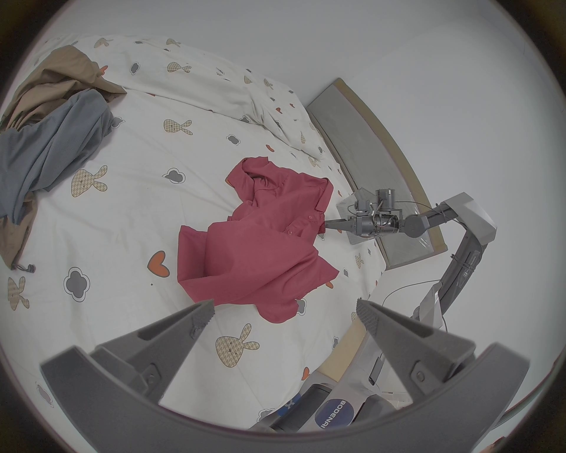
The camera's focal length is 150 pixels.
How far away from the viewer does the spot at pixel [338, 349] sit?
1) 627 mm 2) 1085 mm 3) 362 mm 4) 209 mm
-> 3
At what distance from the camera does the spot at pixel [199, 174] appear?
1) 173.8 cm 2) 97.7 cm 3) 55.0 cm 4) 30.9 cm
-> 4
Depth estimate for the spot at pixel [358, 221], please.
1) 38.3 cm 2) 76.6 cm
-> 1
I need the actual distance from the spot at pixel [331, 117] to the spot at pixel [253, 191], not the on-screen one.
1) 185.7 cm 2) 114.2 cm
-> 2
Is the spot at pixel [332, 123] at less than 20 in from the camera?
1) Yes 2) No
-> 2
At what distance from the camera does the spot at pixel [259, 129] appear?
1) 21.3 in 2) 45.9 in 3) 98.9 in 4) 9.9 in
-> 1
